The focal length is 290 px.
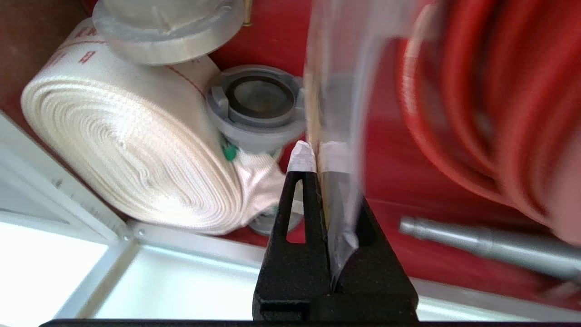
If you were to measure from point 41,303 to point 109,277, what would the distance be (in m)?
0.157

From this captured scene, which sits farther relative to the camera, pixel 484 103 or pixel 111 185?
pixel 111 185

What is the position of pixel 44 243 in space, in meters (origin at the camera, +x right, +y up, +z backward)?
(-0.407, -0.138, -0.486)

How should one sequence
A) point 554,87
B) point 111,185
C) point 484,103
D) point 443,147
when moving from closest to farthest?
1. point 554,87
2. point 484,103
3. point 443,147
4. point 111,185

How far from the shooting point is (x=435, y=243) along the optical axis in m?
0.440

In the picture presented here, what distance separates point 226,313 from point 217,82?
289mm

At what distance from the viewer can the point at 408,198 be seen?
1.556 ft

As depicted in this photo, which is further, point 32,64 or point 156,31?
point 32,64

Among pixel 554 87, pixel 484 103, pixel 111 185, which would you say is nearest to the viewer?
pixel 554 87

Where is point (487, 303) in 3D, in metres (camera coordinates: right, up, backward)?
(0.249, -0.182, -0.370)

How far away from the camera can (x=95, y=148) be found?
1.010 ft

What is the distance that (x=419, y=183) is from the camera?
44.3cm

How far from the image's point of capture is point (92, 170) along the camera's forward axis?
34.2 centimetres

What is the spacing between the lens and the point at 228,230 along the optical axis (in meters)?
0.428

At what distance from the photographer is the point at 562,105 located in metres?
0.163

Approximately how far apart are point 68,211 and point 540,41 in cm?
48.9

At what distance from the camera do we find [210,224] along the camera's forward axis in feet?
1.344

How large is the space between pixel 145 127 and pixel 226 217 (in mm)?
166

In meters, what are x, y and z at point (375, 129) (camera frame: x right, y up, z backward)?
(0.108, 0.040, -0.378)

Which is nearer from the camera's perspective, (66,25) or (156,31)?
(156,31)

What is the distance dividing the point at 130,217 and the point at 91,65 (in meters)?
0.273

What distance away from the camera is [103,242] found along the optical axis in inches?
17.92

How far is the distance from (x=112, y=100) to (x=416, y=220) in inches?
15.54
